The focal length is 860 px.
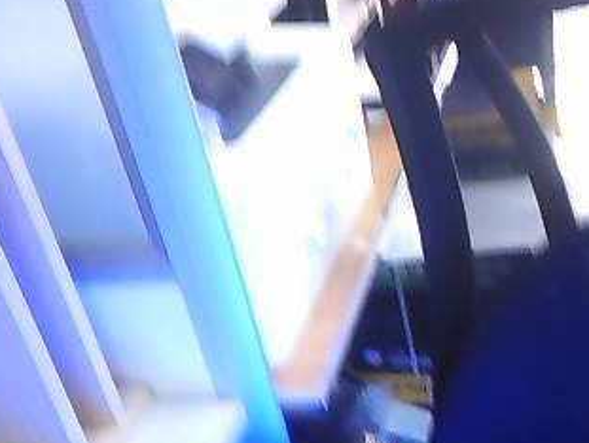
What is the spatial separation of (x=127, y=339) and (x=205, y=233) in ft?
0.477

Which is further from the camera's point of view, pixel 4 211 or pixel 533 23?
pixel 533 23

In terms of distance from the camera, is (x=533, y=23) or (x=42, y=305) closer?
(x=42, y=305)

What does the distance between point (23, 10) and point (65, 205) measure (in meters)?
0.157

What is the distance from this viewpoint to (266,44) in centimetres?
107.1

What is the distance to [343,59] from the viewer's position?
1095mm

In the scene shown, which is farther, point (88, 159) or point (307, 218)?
point (307, 218)

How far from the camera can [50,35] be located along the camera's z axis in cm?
63.1

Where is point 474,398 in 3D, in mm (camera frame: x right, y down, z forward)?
(171, 168, 806)

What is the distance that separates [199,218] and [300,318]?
0.269 meters

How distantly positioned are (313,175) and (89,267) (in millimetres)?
321

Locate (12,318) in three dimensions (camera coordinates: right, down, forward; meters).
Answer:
(-0.200, 0.069, 0.607)

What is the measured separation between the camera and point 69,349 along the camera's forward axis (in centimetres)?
69.4

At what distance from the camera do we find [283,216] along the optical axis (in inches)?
34.38

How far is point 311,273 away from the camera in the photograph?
94.8 centimetres

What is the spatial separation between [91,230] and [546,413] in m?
0.447

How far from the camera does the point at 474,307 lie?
0.857m

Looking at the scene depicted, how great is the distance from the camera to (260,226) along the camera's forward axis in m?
0.819

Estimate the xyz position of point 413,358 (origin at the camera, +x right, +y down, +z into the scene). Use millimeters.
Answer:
(211, 242, 1501)

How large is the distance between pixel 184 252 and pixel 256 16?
1.385 ft

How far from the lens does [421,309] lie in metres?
1.423
